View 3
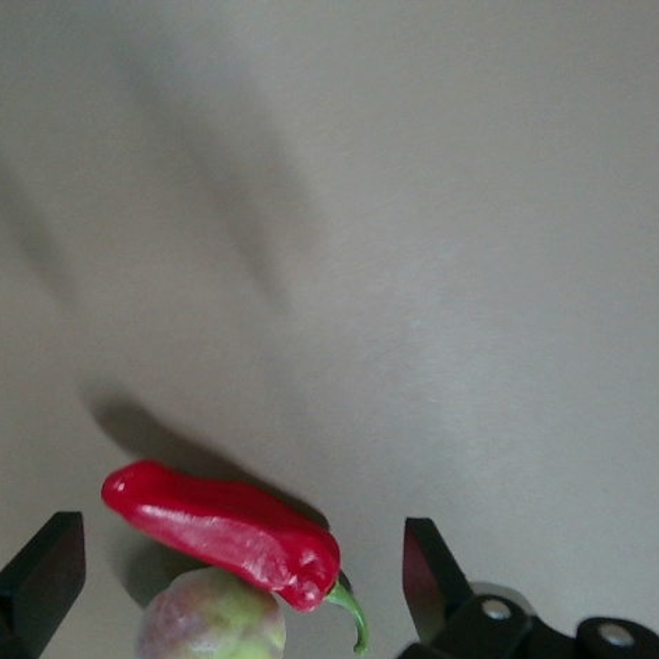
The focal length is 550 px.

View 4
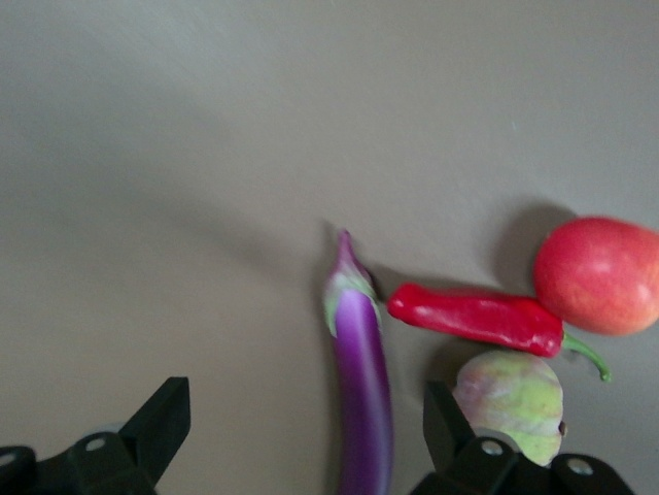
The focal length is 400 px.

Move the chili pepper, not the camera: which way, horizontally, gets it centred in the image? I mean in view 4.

left

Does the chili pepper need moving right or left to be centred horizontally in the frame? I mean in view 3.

right

